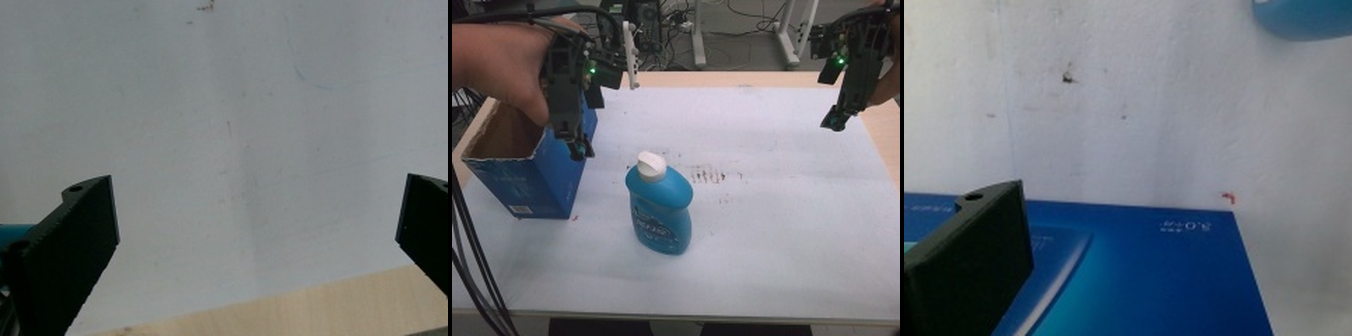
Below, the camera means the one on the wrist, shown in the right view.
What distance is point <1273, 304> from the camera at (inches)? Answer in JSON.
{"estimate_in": 11.8}
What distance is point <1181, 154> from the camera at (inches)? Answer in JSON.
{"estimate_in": 10.6}
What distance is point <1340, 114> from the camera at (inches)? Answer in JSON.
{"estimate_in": 9.9}
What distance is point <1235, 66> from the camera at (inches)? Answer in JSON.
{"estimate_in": 9.8}
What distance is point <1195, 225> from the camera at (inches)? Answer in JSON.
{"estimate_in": 10.0}
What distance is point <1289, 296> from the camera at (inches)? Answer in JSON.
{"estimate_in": 11.7}
